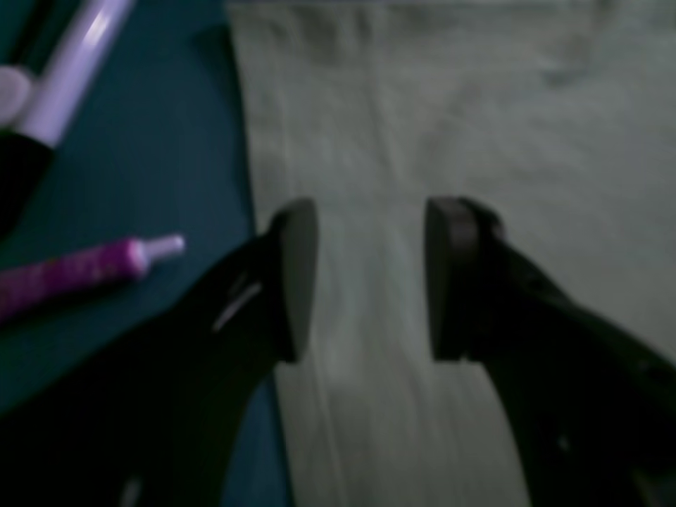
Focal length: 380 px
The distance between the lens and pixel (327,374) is 0.162 metres.
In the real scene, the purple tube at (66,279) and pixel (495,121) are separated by 0.212 metres, point to point.
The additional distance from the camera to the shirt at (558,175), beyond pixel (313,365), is 0.026 metres.
